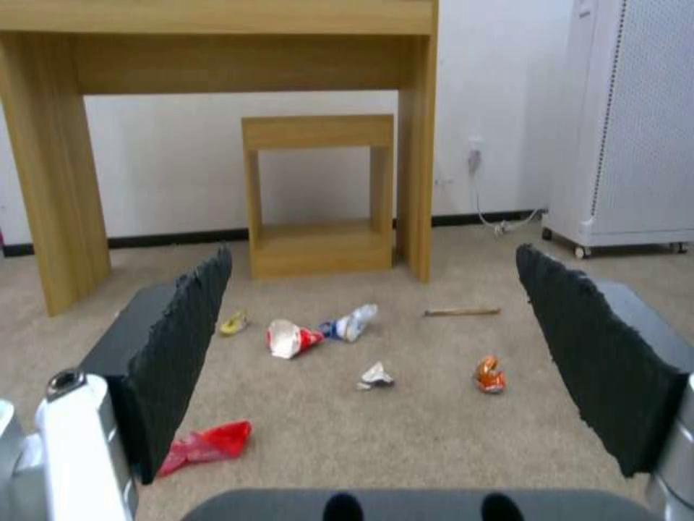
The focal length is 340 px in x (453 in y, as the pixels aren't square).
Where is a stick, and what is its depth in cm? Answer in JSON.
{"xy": [456, 312], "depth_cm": 115.0}
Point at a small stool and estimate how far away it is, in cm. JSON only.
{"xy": [355, 244], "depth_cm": 149.3}
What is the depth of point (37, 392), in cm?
85.1
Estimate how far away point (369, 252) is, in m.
1.455
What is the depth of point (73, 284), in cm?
126.4
